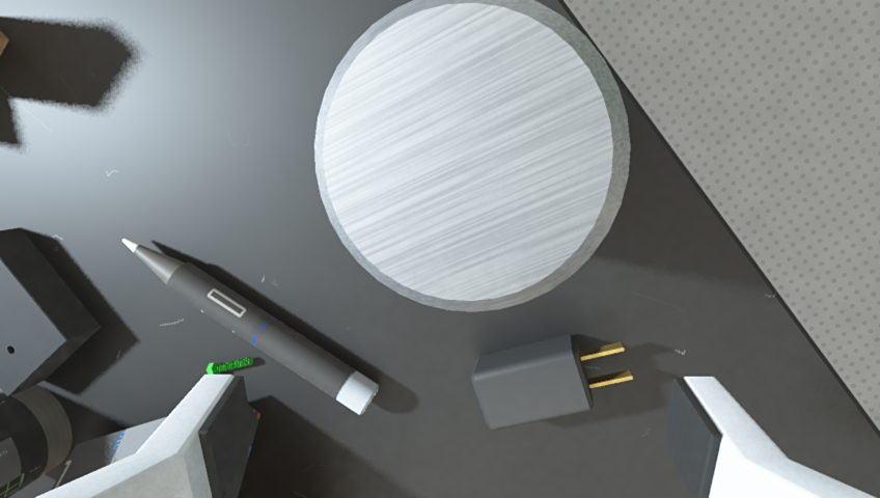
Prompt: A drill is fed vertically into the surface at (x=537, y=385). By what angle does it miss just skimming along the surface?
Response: 90°

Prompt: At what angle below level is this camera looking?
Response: 74°

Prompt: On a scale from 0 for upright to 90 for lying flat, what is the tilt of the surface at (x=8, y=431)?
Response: 0°

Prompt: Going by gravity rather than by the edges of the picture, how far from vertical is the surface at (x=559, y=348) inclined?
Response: 2°

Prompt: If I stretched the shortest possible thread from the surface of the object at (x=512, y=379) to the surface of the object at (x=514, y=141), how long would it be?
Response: 2 inches

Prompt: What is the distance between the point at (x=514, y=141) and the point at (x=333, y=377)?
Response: 7 inches

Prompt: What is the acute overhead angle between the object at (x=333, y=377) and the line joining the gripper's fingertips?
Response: 31°

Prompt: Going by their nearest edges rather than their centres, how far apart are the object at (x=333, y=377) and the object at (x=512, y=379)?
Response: 2 inches

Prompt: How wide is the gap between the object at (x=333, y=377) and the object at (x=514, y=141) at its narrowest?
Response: 3 inches

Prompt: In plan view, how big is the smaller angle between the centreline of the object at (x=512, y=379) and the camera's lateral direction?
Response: 19°

